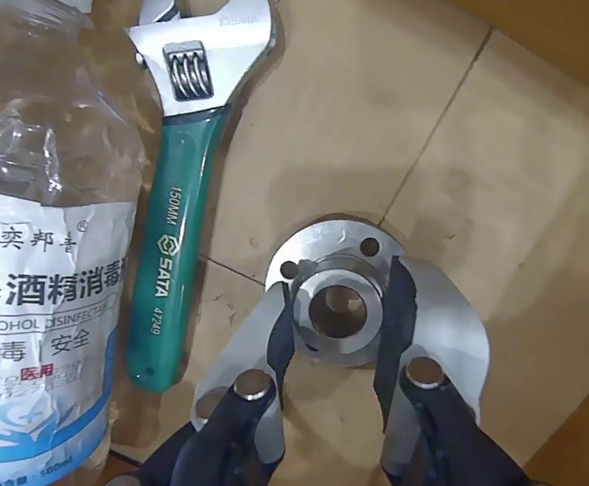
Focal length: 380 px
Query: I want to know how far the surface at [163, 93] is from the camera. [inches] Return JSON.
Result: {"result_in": 5.0}
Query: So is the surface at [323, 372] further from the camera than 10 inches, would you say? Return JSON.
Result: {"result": false}
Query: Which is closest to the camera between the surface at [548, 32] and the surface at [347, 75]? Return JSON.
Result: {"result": "surface at [548, 32]"}
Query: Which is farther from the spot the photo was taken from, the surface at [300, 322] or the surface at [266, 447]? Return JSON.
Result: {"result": "surface at [300, 322]"}
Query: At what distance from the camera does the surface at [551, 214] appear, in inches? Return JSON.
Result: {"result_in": 4.8}
